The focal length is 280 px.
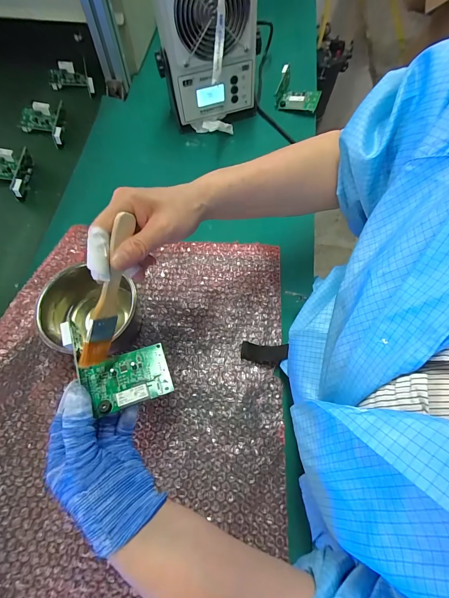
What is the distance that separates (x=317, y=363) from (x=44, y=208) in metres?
0.548

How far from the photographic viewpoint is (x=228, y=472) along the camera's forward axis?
0.340 meters

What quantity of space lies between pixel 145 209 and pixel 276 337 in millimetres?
254

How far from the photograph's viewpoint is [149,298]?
0.433m

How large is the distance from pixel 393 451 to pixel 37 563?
15.44 inches

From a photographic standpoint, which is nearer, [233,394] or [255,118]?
[233,394]

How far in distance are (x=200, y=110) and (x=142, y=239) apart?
16.88 inches

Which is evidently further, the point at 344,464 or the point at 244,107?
the point at 244,107

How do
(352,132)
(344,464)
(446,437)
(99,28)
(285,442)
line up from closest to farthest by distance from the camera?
1. (446,437)
2. (344,464)
3. (352,132)
4. (285,442)
5. (99,28)

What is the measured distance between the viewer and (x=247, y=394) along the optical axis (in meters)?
0.375

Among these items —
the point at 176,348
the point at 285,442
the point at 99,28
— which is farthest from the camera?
the point at 99,28

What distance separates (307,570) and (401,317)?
0.239 m

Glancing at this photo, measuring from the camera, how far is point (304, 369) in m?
0.308

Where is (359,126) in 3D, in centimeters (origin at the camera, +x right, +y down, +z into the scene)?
(12.7, -16.2, 26.8)

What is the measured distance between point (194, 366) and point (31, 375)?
0.218 metres

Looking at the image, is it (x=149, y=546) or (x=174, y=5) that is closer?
(x=149, y=546)

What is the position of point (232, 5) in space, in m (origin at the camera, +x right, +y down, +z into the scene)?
(0.011, -0.426, 0.412)

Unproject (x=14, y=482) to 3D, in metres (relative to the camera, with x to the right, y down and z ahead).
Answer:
(-0.250, 0.219, 0.338)

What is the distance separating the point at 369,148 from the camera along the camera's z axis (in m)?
0.262

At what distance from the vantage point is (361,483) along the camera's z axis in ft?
0.578

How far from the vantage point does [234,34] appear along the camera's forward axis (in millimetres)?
442

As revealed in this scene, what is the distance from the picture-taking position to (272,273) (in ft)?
1.462

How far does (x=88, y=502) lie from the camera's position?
0.713 ft
